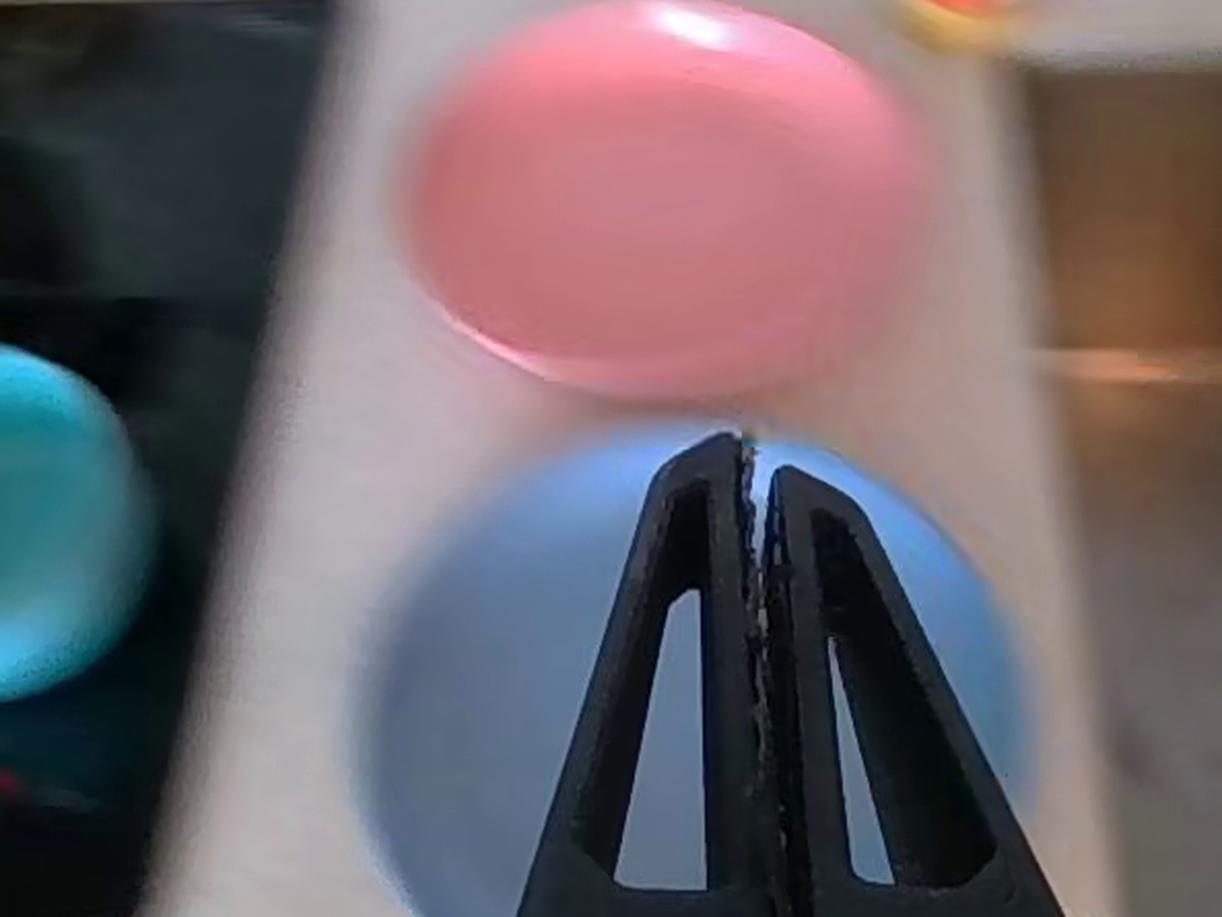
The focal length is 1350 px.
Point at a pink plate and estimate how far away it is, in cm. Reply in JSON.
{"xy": [668, 155], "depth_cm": 56.6}
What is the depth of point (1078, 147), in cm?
57.9
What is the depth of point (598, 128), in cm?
57.6
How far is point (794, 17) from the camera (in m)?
0.602
